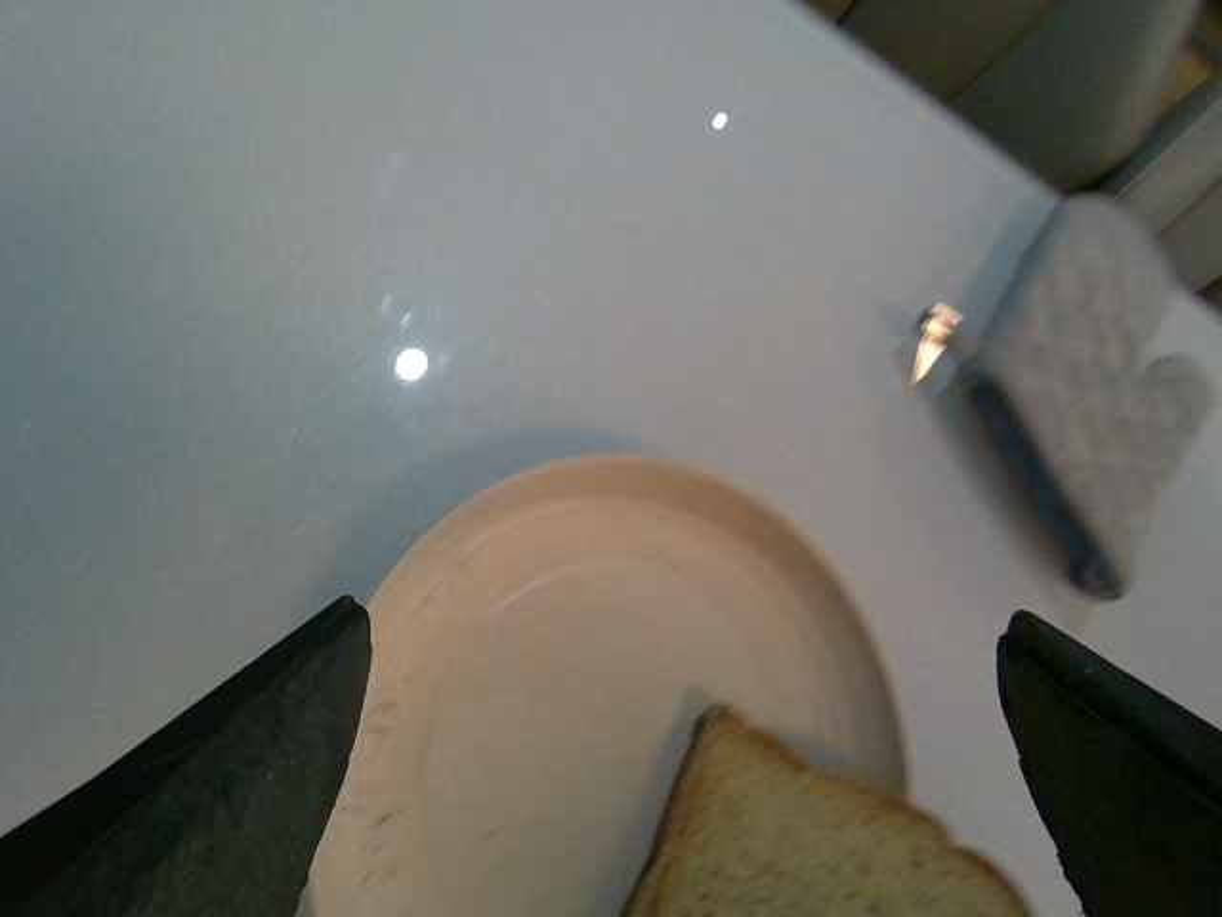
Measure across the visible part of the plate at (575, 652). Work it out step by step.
True size ~ 14.4 cm
Edges: (478, 498), (635, 875)
Apparent size = sqrt((635 - 478)**2 + (875 - 498)**2) = 408 px
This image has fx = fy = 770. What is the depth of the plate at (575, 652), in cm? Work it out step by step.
Distance = focal length * true size / apparent size = 770 * 14.4 / 408 = 27.2 cm
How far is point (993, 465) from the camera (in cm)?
42.3
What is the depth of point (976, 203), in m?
0.504
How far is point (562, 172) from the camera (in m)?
0.375
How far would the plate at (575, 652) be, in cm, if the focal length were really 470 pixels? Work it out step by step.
Distance = focal length * true size / apparent size = 470 * 14.4 / 408 = 16.6 cm
